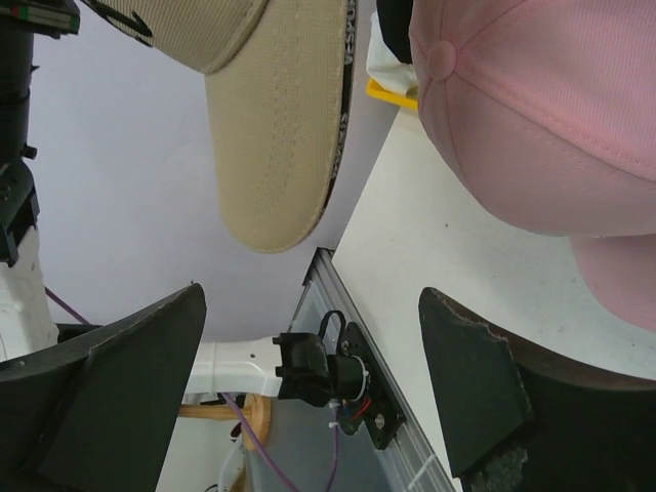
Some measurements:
Reading this photo left to right like a line of text, which comes first, the pink hat at (538, 87) or the tan brim at (274, 101)?
=> the tan brim
If the frame were rotated by two half-turns, where would the pink hat at (538, 87) sit relative to the tan brim at (274, 101), left or right?
=> right
